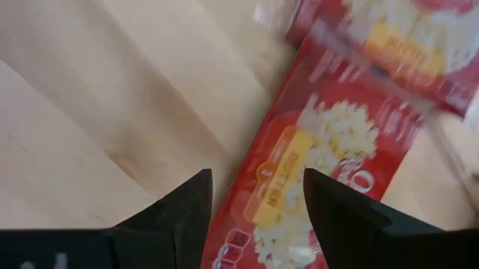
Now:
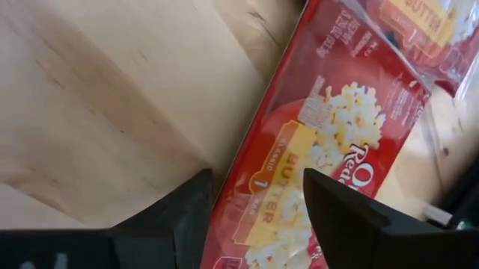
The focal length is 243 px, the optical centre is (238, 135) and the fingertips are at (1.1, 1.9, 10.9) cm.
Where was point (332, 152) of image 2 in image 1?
[328, 155]
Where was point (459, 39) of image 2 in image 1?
[453, 70]
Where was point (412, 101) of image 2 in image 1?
[405, 121]
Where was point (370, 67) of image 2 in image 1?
[359, 91]
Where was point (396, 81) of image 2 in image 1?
[385, 103]
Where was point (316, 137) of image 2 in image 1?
[313, 142]
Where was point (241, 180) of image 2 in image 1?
[250, 167]
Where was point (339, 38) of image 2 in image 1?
[326, 68]
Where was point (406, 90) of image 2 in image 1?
[398, 111]
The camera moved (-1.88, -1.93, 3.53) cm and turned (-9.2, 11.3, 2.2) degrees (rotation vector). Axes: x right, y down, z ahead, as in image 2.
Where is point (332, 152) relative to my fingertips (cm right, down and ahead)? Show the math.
In image 1: (328, 155)
Lens distortion: small
Corrected for the turn = (328, 155) rotated by (9.2, -11.3, -2.2) degrees = (276, 113)
Shift in x = 276 − 332 = -56 px
Pixels from centre = 276 − 238 = 38 px
Depth = (focal length × move right − pixels from centre × move ahead) ÷ shift = (243 × (-1.88) − 38 × 3.53) ÷ (-56) = (-456.84 − 134.14) ÷ (-56) = -590.98 ÷ (-56) = 10.6 cm
Right of the camera = (x − centre x) × depth ÷ focal length = (332 − 238) × 10.6 ÷ 243 = 4.1 cm
Down from the camera = (y − centre y) × depth ÷ focal length = (152 − 135) × 10.6 ÷ 243 = 0.7 cm
From the fingertips = (right, down, depth) − fingertips = (4.1, 0.7, 10.6) − (1.1, 1.9, 10.9) = (3.0, -1.2, -0.3) cm
Between the fingers? maybe
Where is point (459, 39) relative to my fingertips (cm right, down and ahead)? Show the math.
In image 1: (453, 70)
Lens distortion: small
Corrected for the turn = (453, 70) rotated by (9.2, -11.3, -2.2) degrees = (385, 31)
Shift in x = 385 − 459 = -74 px
Pixels from centre = 385 − 238 = 147 px
Depth = (focal length × move right − pixels from centre × move ahead) ÷ shift = (243 × (-1.88) − 147 × 3.53) ÷ (-74) = (-456.84 − 518.91) ÷ (-74) = -975.75 ÷ (-74) = 13.2 cm
Right of the camera ≈ 12.2 cm
Down from the camera ≈ -5.3 cm
From the fingertips = (right, down, depth) − fingertips = (12.2, -5.3, 13.2) − (1.1, 1.9, 10.9) = (11.1, -7.2, 2.3) cm
Between the fingers? no
